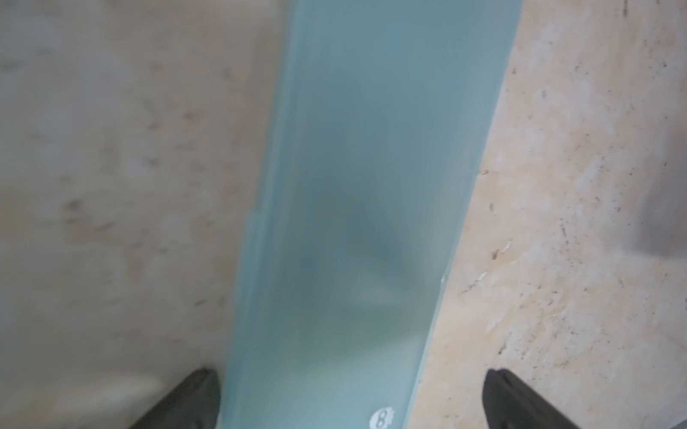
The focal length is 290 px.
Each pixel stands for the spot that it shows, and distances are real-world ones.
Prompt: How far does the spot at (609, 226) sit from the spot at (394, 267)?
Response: 6.7 inches

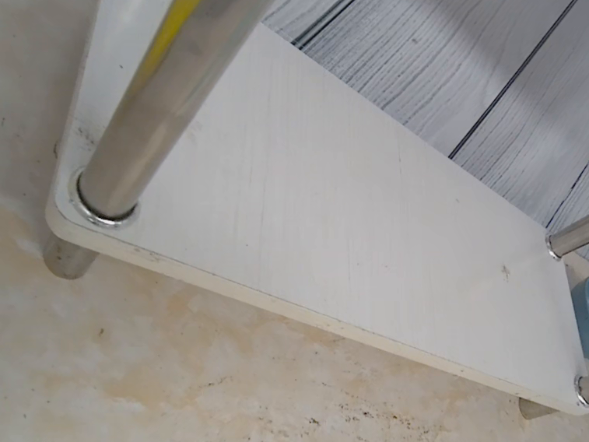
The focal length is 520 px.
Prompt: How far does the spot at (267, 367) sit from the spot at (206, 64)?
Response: 8.5 inches

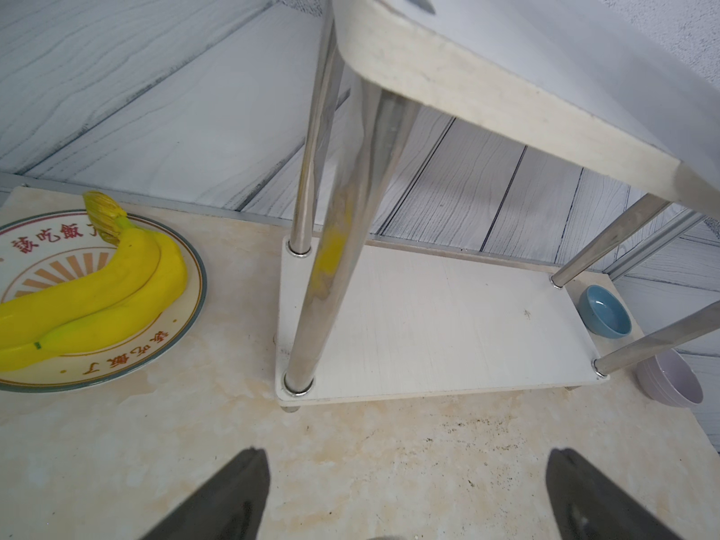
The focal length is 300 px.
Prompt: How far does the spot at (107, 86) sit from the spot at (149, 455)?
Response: 13.6 inches

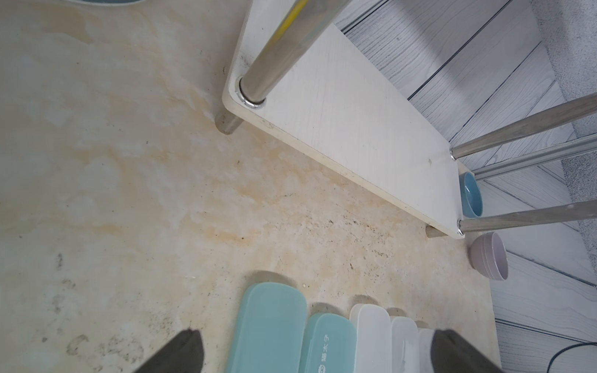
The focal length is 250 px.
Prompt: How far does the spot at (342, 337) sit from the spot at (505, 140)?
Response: 17.8 inches

